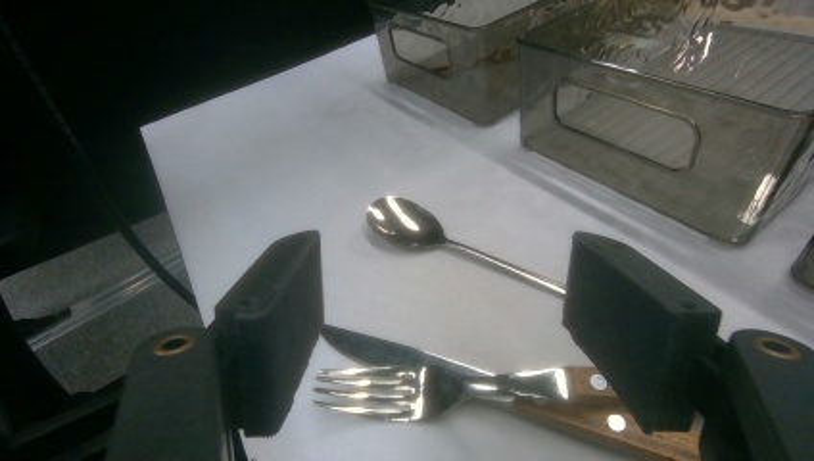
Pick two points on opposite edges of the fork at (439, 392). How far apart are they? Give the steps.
Real size ≈ 10.2 cm
Endpoints: (332, 396), (566, 388)
Apparent size = √((566 - 332)² + (396 - 388)²) = 234 px
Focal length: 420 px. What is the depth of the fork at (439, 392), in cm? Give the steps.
Distance from the camera = focal length · real size / apparent size = 420 · 10.2 / 234 = 18.3 cm
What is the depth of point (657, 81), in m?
0.19
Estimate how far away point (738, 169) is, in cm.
18.5
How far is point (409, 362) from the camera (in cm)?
19.2
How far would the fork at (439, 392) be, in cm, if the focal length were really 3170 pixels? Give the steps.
Distance from the camera = focal length · real size / apparent size = 3170 · 10.2 / 234 = 138.2 cm
